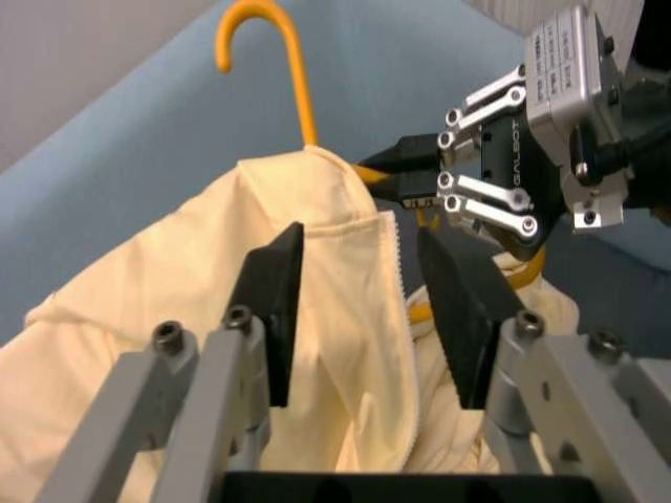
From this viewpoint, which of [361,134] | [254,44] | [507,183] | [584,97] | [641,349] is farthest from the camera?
[361,134]

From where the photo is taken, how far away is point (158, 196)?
540 millimetres

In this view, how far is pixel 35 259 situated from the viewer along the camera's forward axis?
45.6cm

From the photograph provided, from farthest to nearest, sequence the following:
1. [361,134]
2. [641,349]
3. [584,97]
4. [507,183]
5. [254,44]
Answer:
1. [361,134]
2. [254,44]
3. [641,349]
4. [507,183]
5. [584,97]

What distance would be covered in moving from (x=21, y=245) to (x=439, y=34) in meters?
0.64

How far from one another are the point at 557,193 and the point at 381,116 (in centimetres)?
58.2

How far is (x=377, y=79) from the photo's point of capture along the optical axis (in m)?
0.69

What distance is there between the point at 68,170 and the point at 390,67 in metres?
0.54

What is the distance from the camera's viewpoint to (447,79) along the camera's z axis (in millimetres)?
567

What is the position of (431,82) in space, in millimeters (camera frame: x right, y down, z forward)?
(172, -224, 593)

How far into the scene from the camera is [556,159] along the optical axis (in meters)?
0.19

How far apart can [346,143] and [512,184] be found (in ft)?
1.95

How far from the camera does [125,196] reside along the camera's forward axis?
0.51 meters

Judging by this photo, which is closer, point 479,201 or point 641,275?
point 479,201

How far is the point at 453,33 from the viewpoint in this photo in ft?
1.70

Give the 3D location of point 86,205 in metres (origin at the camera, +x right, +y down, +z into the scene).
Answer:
(-0.350, -0.051, 0.480)

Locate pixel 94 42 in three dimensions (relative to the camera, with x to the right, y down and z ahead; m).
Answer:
(-0.374, -0.249, 0.531)

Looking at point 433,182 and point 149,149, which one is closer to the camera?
point 433,182

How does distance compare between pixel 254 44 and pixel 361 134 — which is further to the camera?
pixel 361 134

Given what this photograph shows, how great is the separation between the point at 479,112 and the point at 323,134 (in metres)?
0.53

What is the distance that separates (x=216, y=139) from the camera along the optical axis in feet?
1.90

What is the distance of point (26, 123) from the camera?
1.658ft

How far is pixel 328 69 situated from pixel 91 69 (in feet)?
1.33
